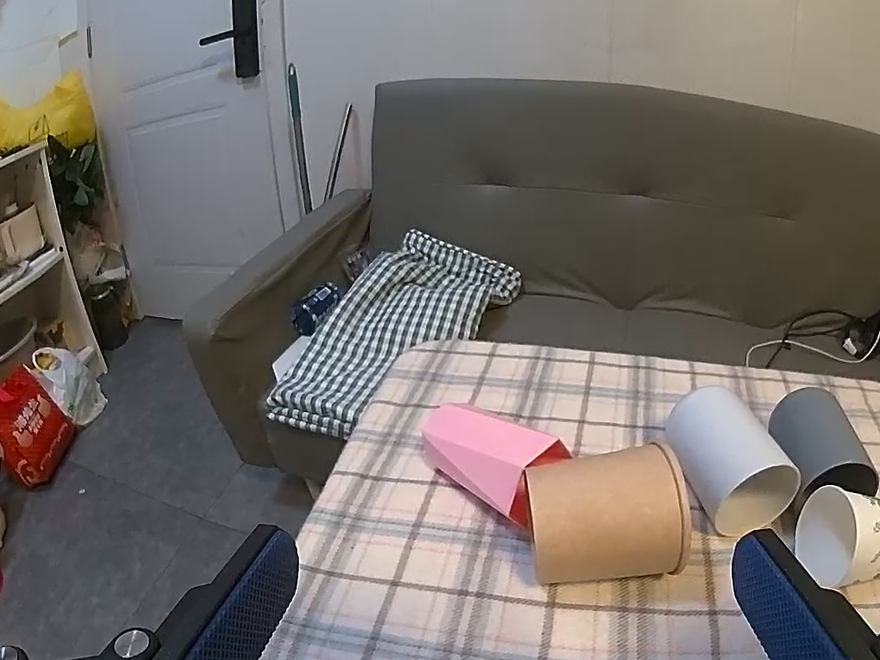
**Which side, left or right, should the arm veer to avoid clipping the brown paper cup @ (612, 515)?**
left

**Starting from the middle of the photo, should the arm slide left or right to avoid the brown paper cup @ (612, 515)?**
left

